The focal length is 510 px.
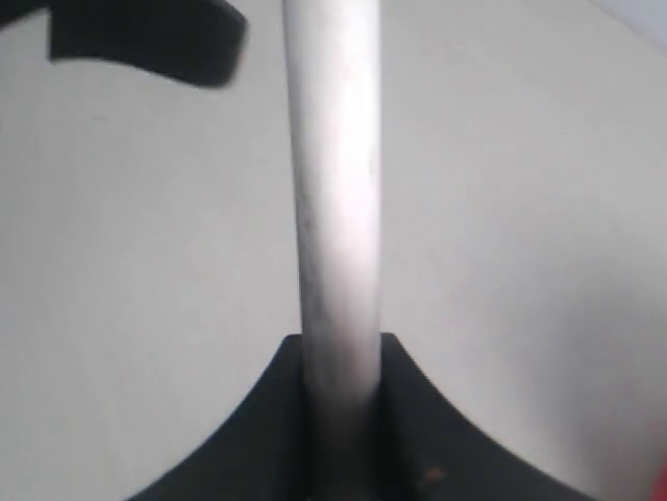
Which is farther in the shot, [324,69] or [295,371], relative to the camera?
[295,371]

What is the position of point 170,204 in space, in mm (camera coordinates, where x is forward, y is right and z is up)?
(410, -129, 21)

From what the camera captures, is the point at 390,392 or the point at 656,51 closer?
the point at 390,392

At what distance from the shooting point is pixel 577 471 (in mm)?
306

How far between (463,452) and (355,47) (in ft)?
0.19

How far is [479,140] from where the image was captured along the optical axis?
16.38 inches

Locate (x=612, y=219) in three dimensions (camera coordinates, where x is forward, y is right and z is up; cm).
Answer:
(37.7, 20.4, 0.8)

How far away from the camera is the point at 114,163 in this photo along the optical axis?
0.43m

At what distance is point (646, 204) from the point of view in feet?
1.25

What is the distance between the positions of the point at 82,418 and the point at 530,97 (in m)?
0.42

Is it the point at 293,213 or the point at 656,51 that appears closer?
the point at 293,213

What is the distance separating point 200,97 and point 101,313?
0.665 feet

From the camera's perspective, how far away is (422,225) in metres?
0.38

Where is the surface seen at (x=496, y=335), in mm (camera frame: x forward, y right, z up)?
(344, 109, -70)

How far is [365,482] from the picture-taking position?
9.3cm

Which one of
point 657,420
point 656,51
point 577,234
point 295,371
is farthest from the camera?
point 656,51

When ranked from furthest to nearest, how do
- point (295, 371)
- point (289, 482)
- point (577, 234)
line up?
point (577, 234) → point (295, 371) → point (289, 482)

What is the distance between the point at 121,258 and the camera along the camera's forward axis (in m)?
0.39

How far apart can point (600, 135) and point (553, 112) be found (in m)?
0.04

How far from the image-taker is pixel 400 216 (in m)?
0.39

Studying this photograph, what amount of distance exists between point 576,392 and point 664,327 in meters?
0.08

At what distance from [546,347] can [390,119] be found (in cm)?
21.4

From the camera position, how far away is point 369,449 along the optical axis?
92 mm
